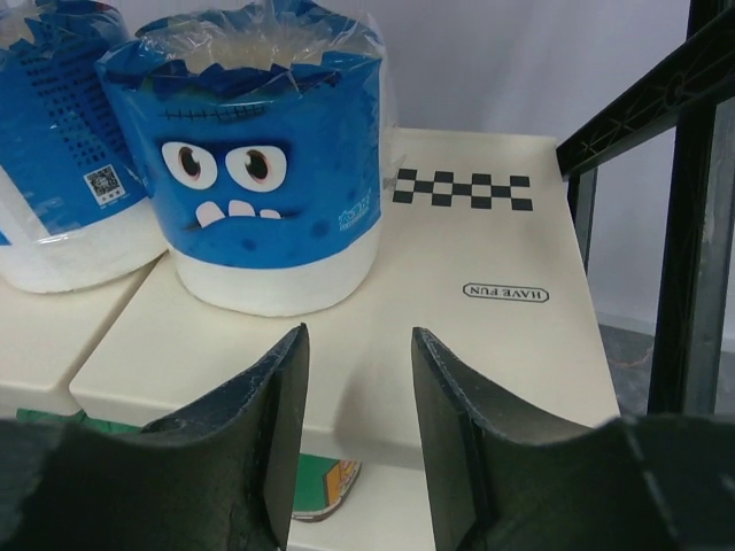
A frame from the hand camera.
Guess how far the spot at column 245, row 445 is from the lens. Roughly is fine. roughly 0.07 m
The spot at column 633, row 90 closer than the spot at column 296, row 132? no
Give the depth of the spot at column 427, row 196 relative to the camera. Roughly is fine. roughly 0.29 m
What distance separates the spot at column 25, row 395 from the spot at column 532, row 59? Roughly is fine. roughly 0.40 m
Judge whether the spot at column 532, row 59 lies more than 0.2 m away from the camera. yes
